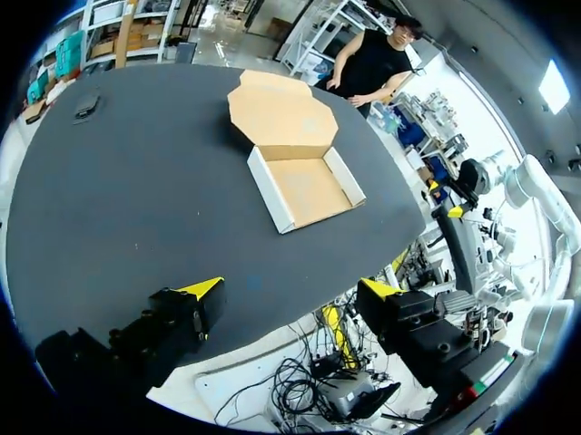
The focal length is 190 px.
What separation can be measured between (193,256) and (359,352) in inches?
53.70

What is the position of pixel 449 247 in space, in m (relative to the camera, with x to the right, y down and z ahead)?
(1.046, 0.235, 0.937)

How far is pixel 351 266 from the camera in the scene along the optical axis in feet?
1.075

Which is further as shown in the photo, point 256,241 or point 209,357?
point 256,241

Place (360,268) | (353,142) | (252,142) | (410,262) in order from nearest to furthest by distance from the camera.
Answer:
1. (252,142)
2. (360,268)
3. (353,142)
4. (410,262)

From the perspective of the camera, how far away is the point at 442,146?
9.596 ft

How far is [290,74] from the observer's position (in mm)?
2437

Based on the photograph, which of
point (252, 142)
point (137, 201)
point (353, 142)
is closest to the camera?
point (137, 201)

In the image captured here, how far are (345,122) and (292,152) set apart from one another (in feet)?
1.232

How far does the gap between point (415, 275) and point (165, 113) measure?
2126mm

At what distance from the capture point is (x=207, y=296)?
81 millimetres

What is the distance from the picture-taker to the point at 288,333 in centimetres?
85.8

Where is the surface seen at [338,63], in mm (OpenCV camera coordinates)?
(329, -1064, 1035)

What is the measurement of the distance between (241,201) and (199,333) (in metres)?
0.227

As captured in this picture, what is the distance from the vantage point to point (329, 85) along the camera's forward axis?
108.6 centimetres

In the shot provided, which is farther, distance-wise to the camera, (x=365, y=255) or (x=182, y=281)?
(x=365, y=255)

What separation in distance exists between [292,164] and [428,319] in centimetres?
34.7

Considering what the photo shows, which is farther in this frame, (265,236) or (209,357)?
(265,236)

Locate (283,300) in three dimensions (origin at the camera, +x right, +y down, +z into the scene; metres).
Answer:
(-0.012, 0.121, 0.243)

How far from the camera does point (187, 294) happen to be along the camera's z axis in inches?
2.86

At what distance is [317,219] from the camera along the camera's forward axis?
0.324 m

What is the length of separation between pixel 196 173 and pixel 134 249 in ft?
0.475

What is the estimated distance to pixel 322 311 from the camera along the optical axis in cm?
102.6
